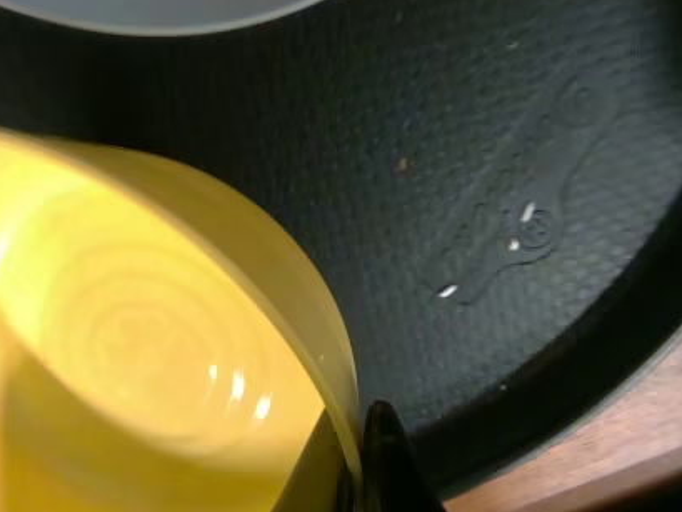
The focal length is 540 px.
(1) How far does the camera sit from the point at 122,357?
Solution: 14.1 cm
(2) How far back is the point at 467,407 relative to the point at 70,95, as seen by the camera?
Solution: 5.9 cm
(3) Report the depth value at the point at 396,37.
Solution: 15.4 cm
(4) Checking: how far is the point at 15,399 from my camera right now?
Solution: 13.8 cm
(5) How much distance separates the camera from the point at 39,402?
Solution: 14.0 cm
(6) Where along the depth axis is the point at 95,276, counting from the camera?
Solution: 13.5 cm
